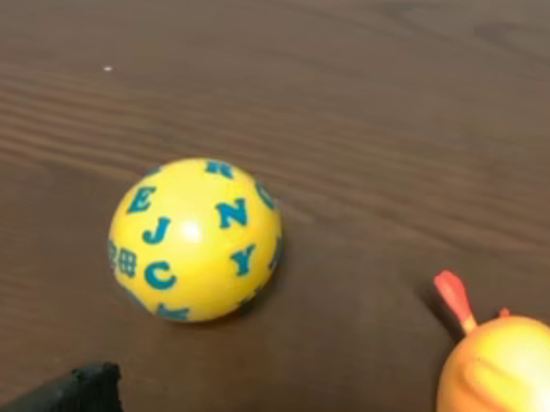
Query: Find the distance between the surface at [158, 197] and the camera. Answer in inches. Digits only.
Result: 9.8
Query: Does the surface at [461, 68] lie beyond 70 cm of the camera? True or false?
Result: false
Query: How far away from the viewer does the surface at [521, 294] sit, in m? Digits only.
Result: 0.297
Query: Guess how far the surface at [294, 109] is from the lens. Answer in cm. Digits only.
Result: 39.4
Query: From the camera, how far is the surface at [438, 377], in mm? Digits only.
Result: 265
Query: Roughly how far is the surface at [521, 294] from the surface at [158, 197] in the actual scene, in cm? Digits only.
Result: 17.6
